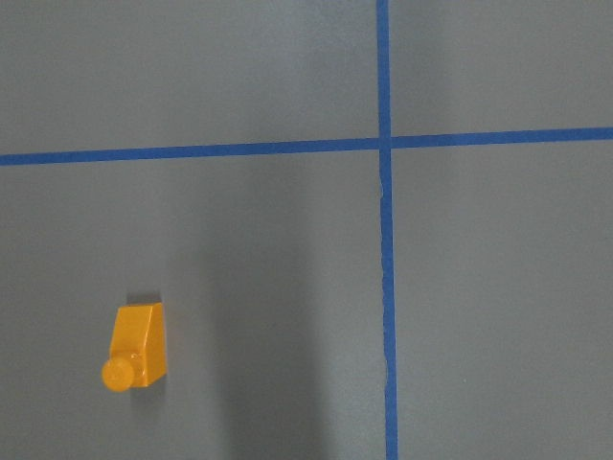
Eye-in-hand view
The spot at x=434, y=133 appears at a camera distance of 14.6 inches.
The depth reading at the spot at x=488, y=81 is 14.5 inches.
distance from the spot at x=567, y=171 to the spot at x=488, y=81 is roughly 3.8 inches
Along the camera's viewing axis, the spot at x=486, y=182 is 14.5 inches out.
